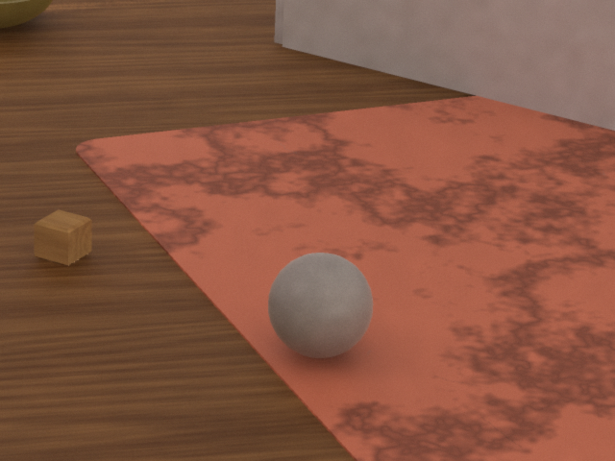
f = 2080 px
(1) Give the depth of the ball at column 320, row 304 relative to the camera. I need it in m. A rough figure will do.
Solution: In camera coordinates, the ball at column 320, row 304 has a depth of 0.83 m.
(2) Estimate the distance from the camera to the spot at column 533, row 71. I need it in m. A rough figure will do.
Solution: The spot at column 533, row 71 is at a depth of 1.13 m.
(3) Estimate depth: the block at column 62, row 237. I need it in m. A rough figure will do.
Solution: The range from the camera to the block at column 62, row 237 is 0.92 m.
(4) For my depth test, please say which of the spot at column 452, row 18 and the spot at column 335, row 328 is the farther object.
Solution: Of the spot at column 452, row 18 and the spot at column 335, row 328, the one with the larger depth is the spot at column 452, row 18.
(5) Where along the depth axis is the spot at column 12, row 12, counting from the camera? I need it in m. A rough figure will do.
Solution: Relative to the camera, the spot at column 12, row 12 sits at a depth of 1.21 m.
